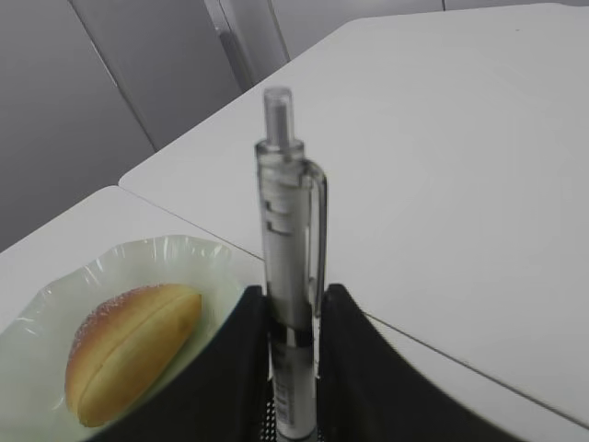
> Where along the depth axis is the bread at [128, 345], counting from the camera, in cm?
32.1 cm
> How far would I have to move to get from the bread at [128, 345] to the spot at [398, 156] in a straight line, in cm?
33.1 cm
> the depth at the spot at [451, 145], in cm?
48.1 cm
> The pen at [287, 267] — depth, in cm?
10.2 cm
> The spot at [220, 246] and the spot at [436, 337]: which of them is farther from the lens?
the spot at [220, 246]
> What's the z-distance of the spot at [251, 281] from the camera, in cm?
41.6 cm
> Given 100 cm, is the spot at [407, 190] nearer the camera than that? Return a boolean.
true
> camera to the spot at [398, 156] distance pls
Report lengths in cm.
50.1 cm
